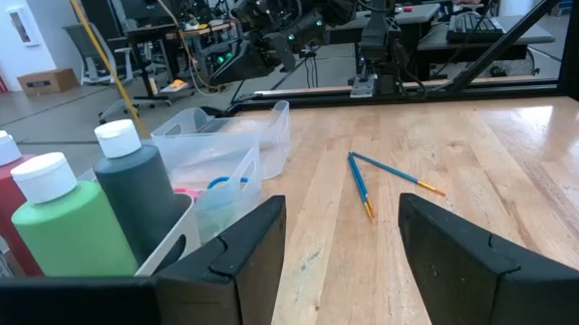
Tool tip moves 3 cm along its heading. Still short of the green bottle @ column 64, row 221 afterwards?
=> yes
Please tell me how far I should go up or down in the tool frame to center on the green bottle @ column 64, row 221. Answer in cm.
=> down by 5.2
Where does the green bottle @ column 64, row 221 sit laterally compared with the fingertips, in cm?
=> left by 15.8
